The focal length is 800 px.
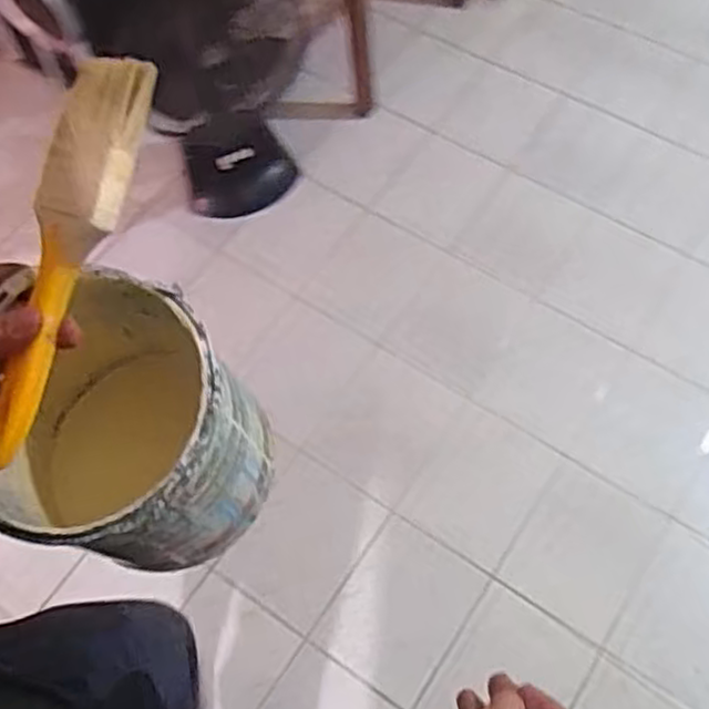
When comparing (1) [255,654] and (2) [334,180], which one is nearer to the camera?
(1) [255,654]

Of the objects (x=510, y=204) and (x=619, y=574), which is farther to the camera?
(x=510, y=204)

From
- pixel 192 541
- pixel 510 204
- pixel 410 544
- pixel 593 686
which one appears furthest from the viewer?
pixel 510 204

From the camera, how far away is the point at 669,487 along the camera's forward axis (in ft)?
4.51

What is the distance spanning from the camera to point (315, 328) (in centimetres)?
155.5

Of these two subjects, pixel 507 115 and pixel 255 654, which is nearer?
pixel 255 654

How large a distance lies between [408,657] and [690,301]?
0.84m

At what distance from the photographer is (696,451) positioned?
138.7 centimetres

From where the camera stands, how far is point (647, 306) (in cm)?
150.5

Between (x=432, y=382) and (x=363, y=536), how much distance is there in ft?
1.04

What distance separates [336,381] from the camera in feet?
4.94

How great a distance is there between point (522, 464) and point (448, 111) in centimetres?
81.4

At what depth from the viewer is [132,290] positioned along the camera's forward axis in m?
0.58

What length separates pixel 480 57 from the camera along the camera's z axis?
1.78 m

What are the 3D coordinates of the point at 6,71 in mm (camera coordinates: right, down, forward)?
(-756, -618, 1759)

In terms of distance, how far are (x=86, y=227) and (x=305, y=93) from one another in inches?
57.36

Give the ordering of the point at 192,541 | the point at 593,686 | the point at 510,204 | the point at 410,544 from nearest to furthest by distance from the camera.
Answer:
the point at 192,541 → the point at 593,686 → the point at 410,544 → the point at 510,204

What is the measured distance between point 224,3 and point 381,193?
0.51 metres

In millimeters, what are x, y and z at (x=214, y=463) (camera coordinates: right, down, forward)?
(-93, 72, 541)

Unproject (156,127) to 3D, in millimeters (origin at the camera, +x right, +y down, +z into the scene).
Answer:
(-340, -393, 1388)

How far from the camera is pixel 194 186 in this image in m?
1.67

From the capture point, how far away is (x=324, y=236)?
163.3 centimetres

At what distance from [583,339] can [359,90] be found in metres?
0.75
